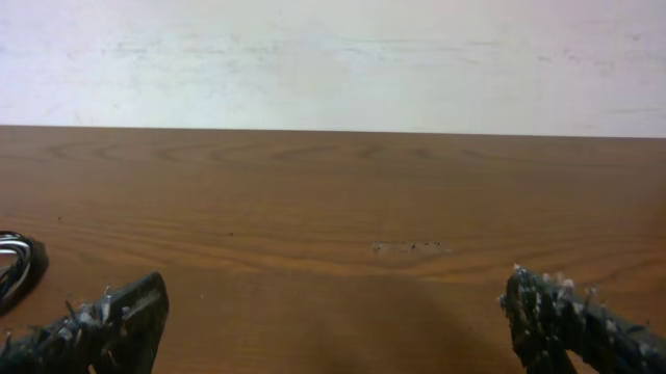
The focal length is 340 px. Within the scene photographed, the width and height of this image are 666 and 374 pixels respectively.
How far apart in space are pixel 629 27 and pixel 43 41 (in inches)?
35.53

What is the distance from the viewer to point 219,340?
26.6cm

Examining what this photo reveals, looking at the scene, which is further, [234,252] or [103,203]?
[103,203]

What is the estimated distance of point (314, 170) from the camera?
484 mm

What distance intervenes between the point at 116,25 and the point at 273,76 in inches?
10.27

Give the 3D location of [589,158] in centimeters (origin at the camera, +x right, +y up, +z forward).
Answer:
(38.3, 4.0, 49.4)

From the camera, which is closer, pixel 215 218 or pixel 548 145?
pixel 215 218

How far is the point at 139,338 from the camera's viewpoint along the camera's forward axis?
0.267ft

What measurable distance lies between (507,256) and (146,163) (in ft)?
1.65

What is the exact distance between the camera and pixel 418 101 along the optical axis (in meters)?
0.55

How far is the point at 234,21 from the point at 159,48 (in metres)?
0.14

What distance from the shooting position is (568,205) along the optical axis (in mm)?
402

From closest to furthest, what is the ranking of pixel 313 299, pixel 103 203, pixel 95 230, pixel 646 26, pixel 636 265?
pixel 313 299 < pixel 636 265 < pixel 95 230 < pixel 103 203 < pixel 646 26

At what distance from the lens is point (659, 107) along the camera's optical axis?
0.52 meters

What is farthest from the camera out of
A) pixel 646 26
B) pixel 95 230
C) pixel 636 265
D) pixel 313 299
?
pixel 646 26

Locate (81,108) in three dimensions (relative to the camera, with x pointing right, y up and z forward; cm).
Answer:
(-45.6, 14.1, 61.3)

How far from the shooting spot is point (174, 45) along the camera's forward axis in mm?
540

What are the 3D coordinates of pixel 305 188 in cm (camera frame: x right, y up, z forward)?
(-3.2, -0.4, 44.7)

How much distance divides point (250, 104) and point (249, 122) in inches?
1.29

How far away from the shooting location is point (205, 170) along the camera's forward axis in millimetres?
493

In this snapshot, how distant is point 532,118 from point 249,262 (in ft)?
1.62

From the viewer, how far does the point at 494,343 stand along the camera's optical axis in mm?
257

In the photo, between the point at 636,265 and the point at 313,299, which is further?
the point at 636,265
